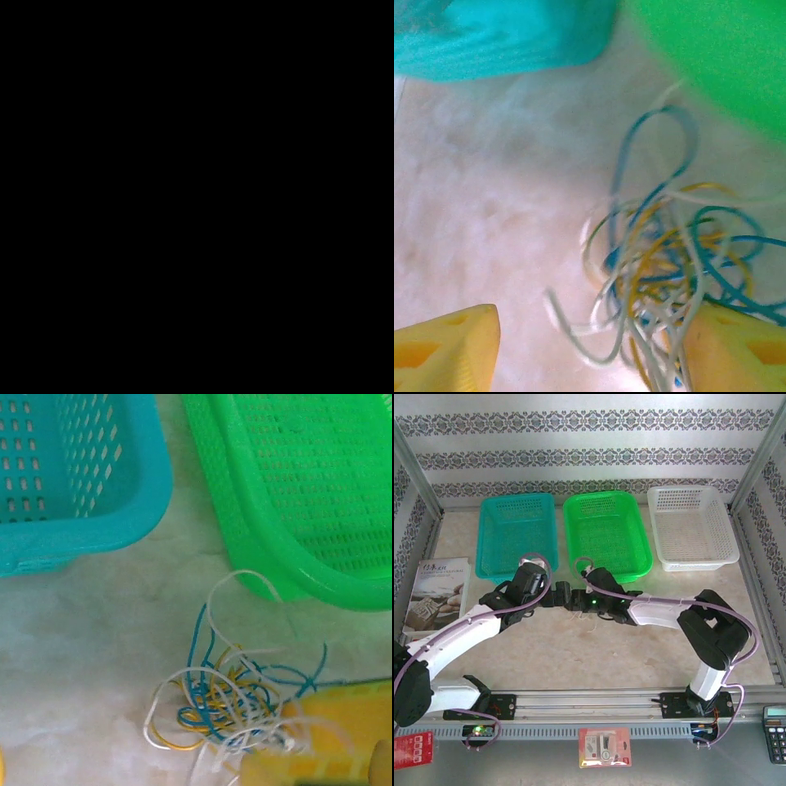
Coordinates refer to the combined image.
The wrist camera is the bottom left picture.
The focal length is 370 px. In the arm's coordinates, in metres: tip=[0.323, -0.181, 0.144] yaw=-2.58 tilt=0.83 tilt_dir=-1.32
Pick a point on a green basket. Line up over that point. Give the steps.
Green basket: pixel (330, 572)
Spot straight below the gripper: (113, 750)
Offset right in the picture ~ 0.080 m
Offset up in the picture ~ 0.078 m
Picture right, in the arm's axes = (cos(yaw), sin(yaw)) = (cos(-2.58), sin(-2.58)) = (-0.846, -0.533)
Picture up, in the arm's axes = (-sin(yaw), cos(yaw)) = (0.533, -0.846)
Move = offset right * picture right + offset up * picture up = 0.080 * (-0.846, -0.533) + 0.078 * (0.533, -0.846) = (-0.026, -0.109) m
New position = tip + move = (0.323, -0.181) + (-0.026, -0.109) = (0.297, -0.290) m
Length of the move = sqrt((-0.026)**2 + (-0.109)**2) = 0.112 m
Lined up before the move (within 0.02 m)? 0.112 >= 0.02, so no
